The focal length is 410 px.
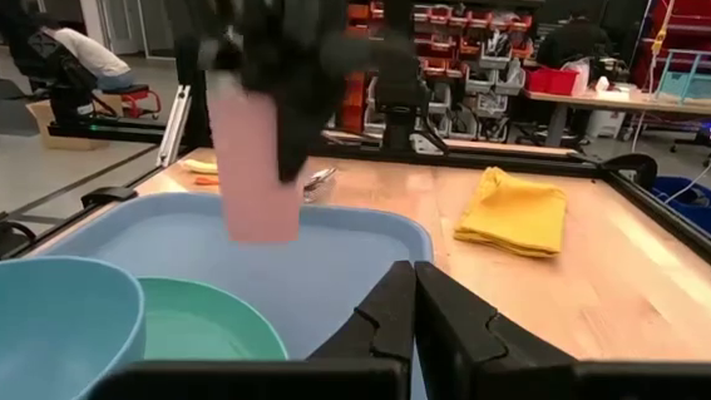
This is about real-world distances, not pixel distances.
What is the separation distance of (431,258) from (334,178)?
10.15 inches

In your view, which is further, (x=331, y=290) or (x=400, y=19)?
(x=400, y=19)

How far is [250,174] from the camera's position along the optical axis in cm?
29.3

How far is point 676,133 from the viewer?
342.8 centimetres

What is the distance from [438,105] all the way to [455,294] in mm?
2032

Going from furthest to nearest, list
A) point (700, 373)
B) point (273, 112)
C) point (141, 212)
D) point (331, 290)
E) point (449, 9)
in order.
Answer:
point (449, 9) > point (141, 212) > point (331, 290) > point (273, 112) > point (700, 373)

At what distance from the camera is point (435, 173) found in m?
0.64

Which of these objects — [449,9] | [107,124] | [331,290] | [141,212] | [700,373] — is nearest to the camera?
[700,373]

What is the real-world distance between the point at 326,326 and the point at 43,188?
253.4 centimetres

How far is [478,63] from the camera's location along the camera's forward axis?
189.9 cm

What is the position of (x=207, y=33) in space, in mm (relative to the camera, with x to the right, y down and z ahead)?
(-85, -96, 237)

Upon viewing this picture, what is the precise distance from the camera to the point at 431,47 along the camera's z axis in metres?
1.95

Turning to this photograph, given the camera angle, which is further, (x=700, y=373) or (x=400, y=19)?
(x=400, y=19)

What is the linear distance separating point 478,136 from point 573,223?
158.7 cm

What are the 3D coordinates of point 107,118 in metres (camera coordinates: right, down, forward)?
(-0.434, -0.143, 0.722)

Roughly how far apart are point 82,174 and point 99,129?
2.10 metres

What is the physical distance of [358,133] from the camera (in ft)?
2.44

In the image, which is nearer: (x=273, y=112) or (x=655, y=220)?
(x=273, y=112)

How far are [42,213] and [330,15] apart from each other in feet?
7.43

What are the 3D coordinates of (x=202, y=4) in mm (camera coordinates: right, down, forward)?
(-85, -109, 229)

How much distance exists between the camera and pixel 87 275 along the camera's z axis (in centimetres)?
23.3

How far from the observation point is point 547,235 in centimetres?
44.5

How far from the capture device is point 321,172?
57.2 cm
